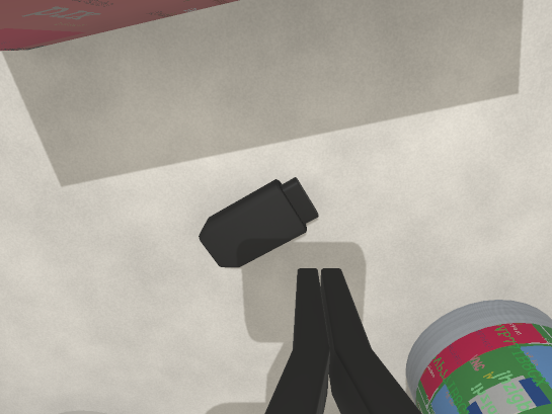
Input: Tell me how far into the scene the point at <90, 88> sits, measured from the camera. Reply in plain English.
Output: It's about 13.5 cm away.
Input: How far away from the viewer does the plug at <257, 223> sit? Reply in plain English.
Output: Depth: 14.3 cm.
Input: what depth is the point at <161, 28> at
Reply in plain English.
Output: Approximately 12.8 cm.
